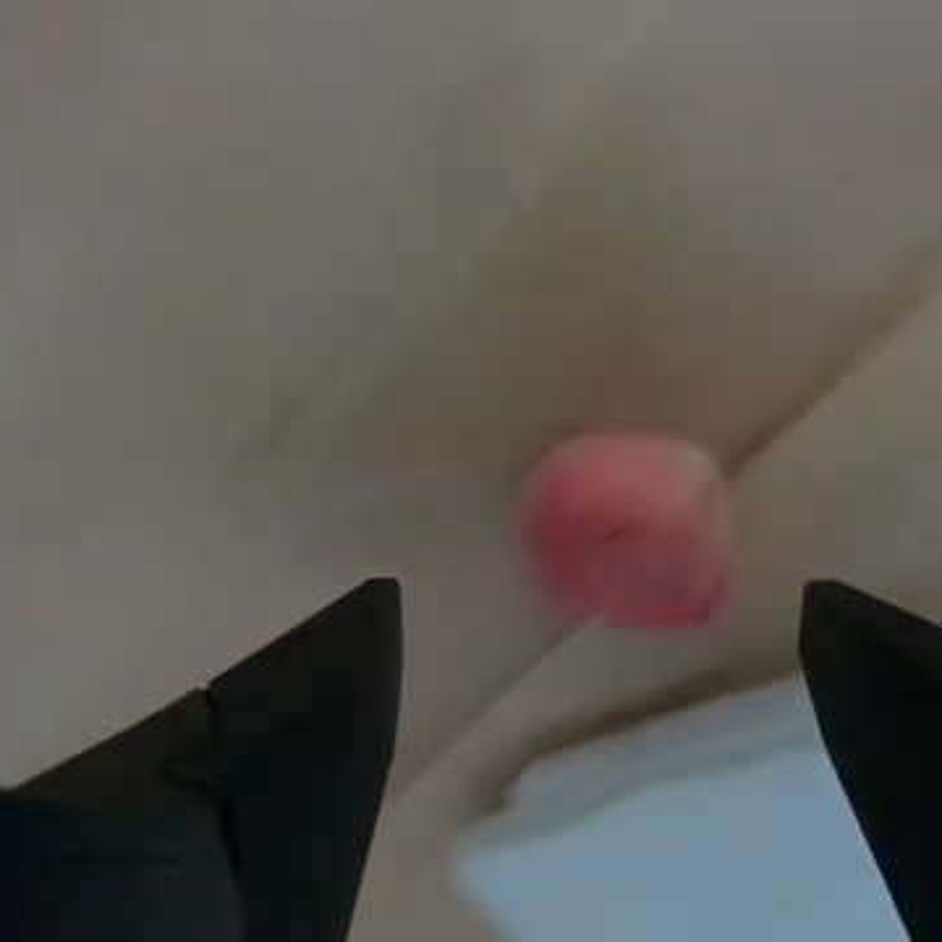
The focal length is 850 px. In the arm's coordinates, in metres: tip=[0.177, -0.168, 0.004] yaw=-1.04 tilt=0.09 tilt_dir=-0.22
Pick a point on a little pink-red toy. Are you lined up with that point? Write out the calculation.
Little pink-red toy: pixel (629, 501)
Going straight down, the gripper lands at: (591, 585)
Offset right in the image ≈ 0.005 m
Offset up in the image ≈ 0.012 m
Image right, in the arm's axes = (cos(yaw), sin(yaw)) = (cos(-1.04), sin(-1.04)) = (0.506, -0.862)
Image up, in the arm's axes = (-sin(yaw), cos(yaw)) = (0.862, 0.506)
Move = offset right × image right + offset up × image up = 0.005 × (0.506, -0.862) + 0.012 × (0.862, 0.506) = (0.013, 0.002) m
Target = tip + move = (0.177, -0.168) + (0.013, 0.002) = (0.190, -0.166) m
Distance to move = √(0.013² + 0.002²) = 0.013 m
Lined up (within 0.02 m)? 0.013 < 0.02, so yes
